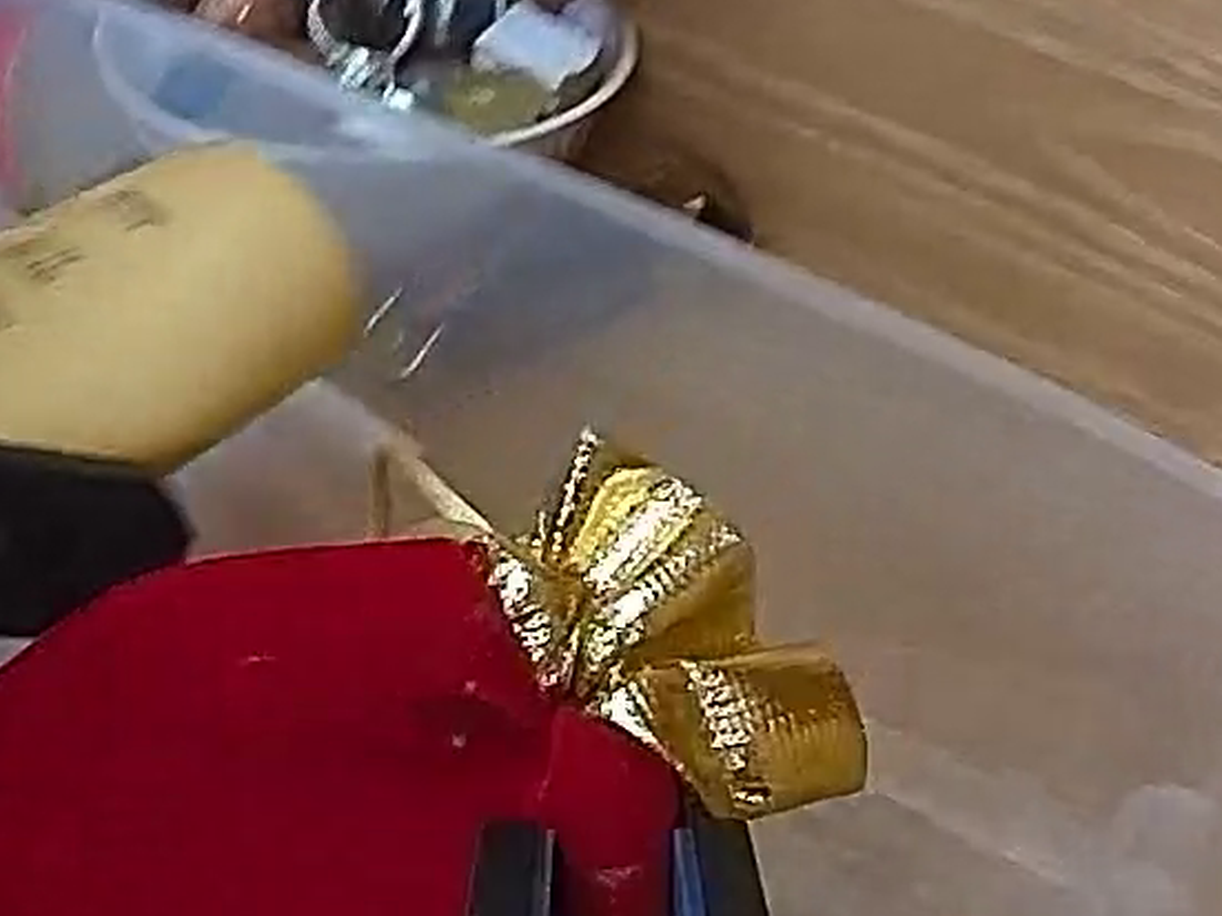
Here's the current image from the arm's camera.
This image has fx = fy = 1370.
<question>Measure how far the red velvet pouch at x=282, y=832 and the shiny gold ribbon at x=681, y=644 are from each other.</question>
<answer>around 1.6 inches</answer>
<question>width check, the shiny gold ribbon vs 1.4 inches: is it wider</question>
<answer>nope</answer>
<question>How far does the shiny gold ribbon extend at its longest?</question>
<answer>around 1.5 inches</answer>
